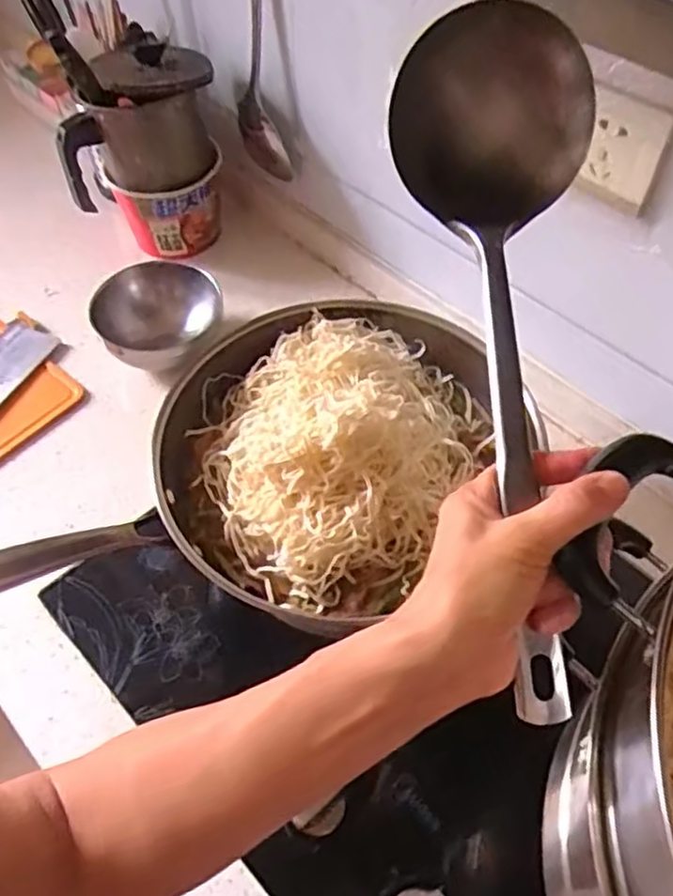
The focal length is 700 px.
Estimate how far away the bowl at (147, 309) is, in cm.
79.4
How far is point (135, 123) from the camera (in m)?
0.747
